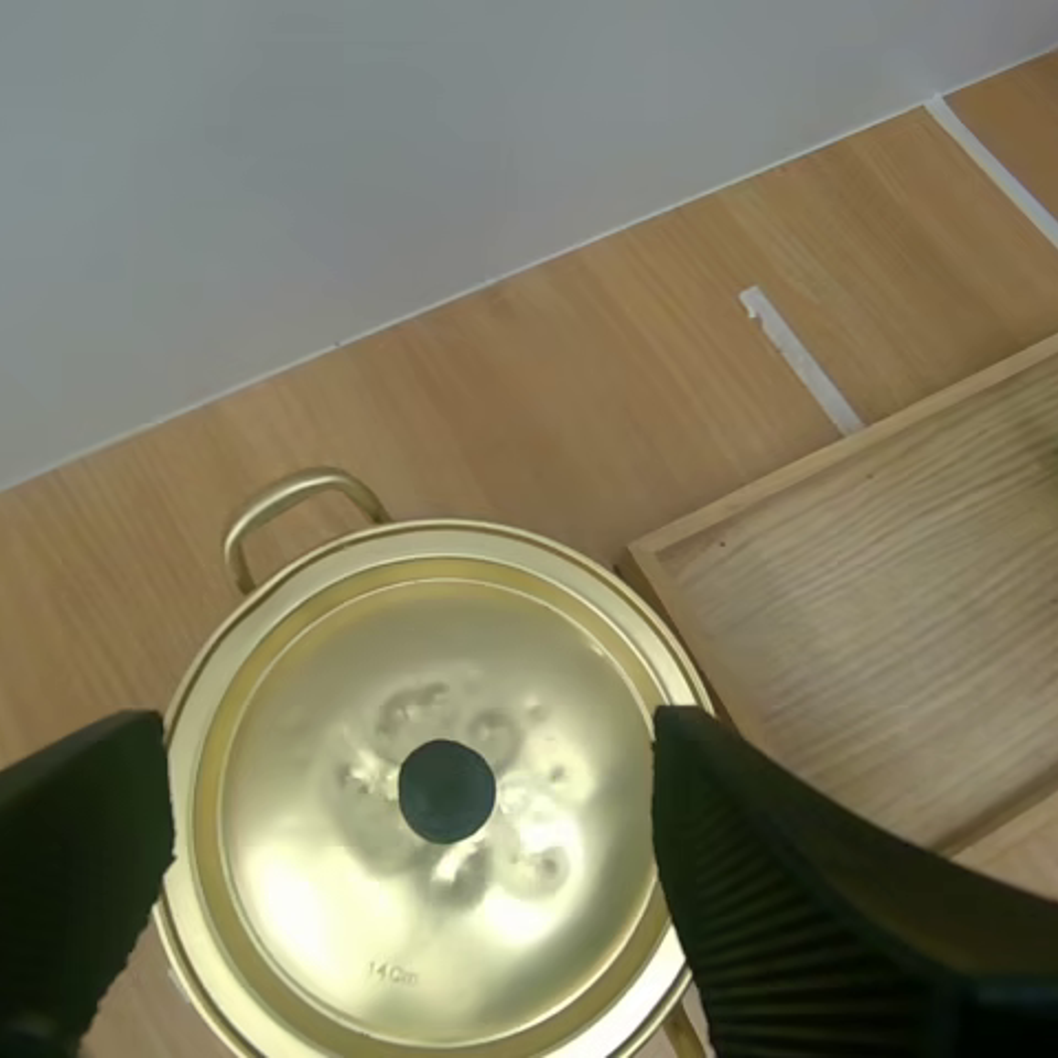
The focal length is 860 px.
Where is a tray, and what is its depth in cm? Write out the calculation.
Pixel: (933, 611)
Endpoints: (869, 429), (1054, 809)
Apparent size = sqrt((1054 - 869)**2 + (809 - 429)**2) = 423 px
Actual size ~ 15.9 cm
Depth = focal length * actual size / apparent size = 860 * 15.9 / 423 = 32.3 cm
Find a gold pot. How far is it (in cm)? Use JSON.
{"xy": [413, 871], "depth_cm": 24.1}
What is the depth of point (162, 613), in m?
0.344
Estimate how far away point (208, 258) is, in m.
0.302
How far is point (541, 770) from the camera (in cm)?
25.5
